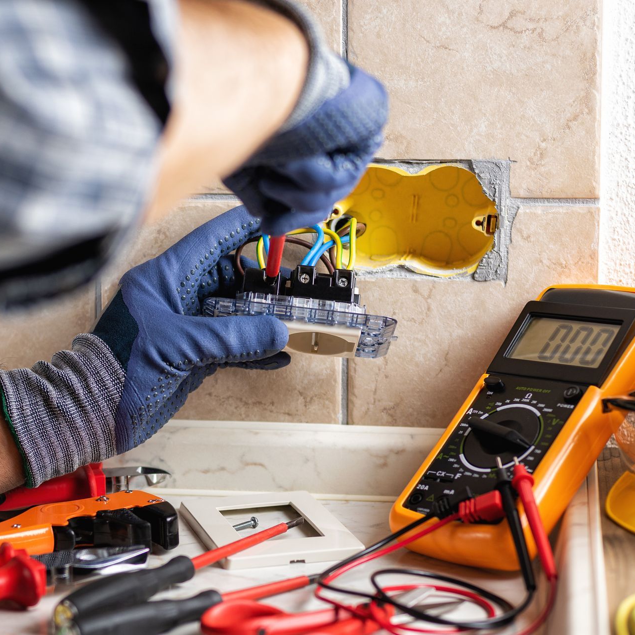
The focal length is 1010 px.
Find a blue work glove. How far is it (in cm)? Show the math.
Pixel: (140, 355)
Opposite edges: (23, 455), (258, 232)
Span in the image = √((258 - 23)² + (455 - 232)²) = 324 px
Real span ≈ 18.5 cm
Distance from the camera = focal length · real span / span in the image = 1010 · 18.5 / 324 = 57.7 cm
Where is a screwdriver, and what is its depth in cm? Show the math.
Pixel: (153, 578)
Opposite edges: (54, 616), (303, 521)
Span in the image = √((303 - 54)² + (616 - 521)²) = 267 px
Real span ≈ 11.4 cm
Distance from the camera = focal length · real span / span in the image = 1010 · 11.4 / 267 = 43.1 cm
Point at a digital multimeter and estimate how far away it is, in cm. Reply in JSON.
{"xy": [540, 411], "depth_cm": 52.4}
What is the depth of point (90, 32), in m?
0.290
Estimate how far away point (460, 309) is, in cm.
61.4
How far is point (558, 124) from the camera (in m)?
0.591
